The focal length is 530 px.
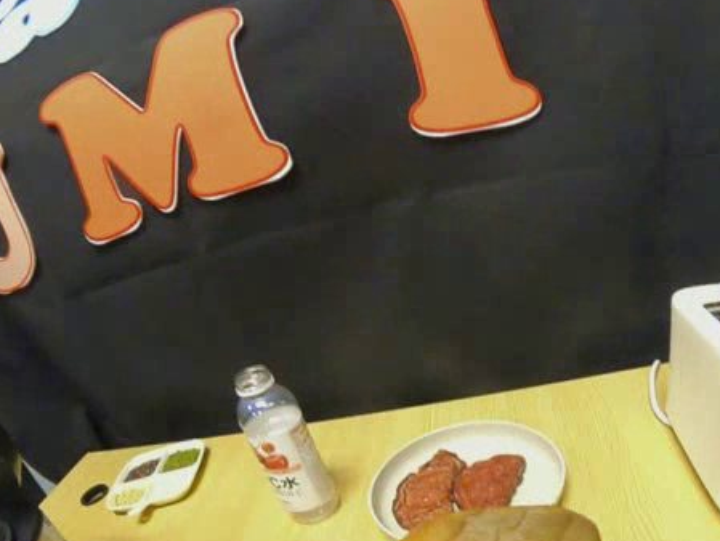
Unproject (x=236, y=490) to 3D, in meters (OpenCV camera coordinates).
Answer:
(-0.168, 0.315, 0.600)

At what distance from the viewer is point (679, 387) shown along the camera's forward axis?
418 millimetres

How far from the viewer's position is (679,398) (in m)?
0.418

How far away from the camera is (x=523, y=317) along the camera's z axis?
65.2 cm

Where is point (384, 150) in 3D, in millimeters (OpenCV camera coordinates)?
(27, -172, 630)

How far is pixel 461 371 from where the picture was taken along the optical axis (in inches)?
27.35

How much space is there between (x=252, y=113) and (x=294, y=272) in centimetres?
25.5

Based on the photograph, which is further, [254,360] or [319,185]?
[254,360]

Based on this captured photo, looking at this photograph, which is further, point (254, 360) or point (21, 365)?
point (21, 365)

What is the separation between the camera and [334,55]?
0.602 m

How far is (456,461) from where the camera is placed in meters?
0.499

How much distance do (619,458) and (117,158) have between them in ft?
2.597

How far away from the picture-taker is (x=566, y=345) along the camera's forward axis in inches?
25.46

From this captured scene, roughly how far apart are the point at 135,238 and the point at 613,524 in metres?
0.757

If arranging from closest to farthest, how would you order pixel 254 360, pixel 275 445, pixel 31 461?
pixel 275 445, pixel 254 360, pixel 31 461

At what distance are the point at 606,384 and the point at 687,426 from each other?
189 mm

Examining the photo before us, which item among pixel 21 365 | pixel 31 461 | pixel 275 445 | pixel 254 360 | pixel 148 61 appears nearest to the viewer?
pixel 275 445

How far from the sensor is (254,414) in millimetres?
465

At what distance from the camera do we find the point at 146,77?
653mm

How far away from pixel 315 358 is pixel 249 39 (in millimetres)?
525

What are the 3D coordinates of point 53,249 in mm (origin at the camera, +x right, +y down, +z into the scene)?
(-537, -73, 798)

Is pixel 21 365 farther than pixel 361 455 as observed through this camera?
Yes

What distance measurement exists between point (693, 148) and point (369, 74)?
0.410m
